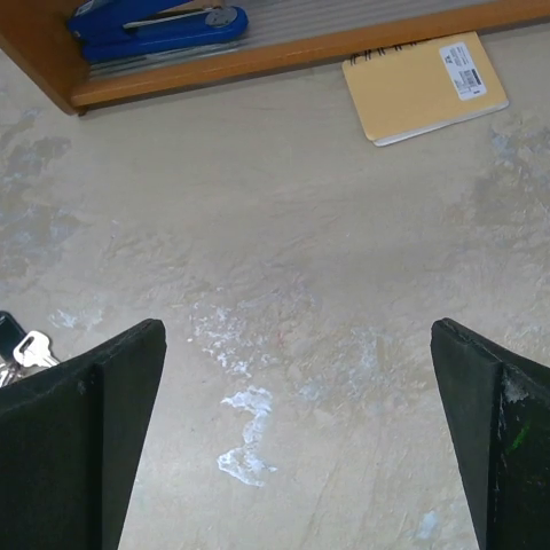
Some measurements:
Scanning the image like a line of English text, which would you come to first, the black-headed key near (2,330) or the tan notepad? the black-headed key
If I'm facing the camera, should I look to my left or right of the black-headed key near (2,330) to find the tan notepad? left
